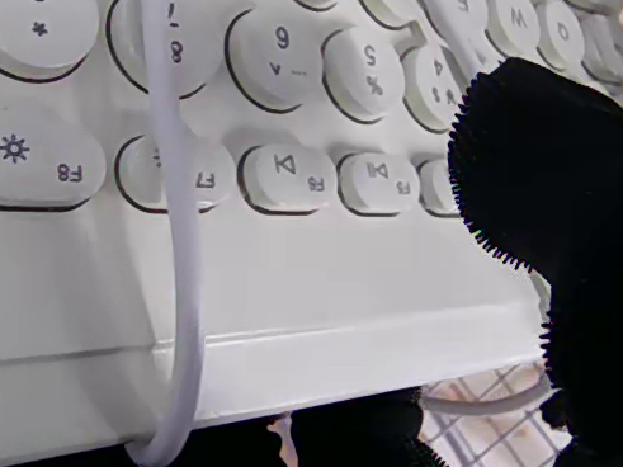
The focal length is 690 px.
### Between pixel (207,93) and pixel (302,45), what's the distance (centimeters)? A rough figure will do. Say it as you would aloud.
two centimetres

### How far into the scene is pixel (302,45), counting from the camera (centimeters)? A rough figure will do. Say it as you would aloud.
ten centimetres

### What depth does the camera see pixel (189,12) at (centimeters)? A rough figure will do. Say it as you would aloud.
nine centimetres

